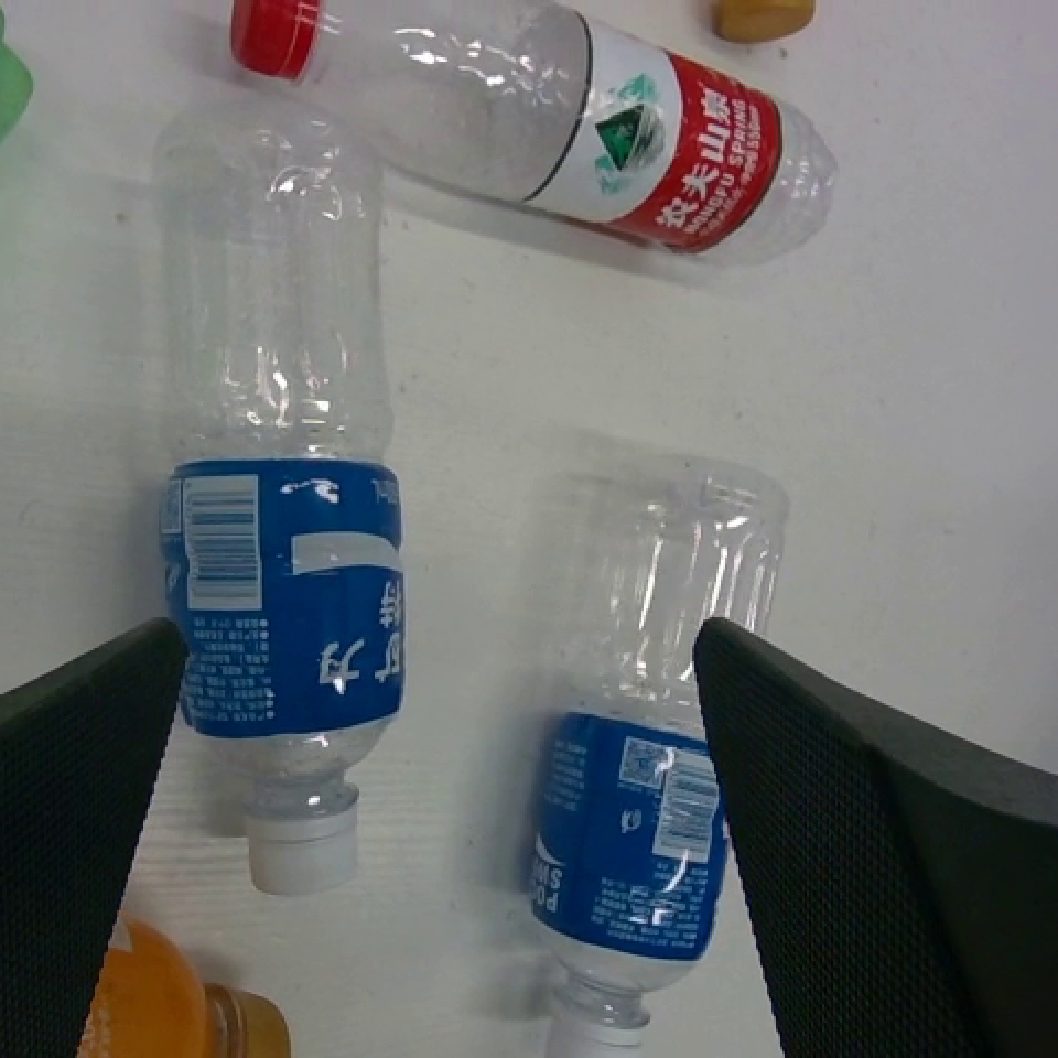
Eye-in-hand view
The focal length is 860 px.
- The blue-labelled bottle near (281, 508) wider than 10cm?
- No
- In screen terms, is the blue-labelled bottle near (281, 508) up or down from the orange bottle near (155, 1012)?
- Up
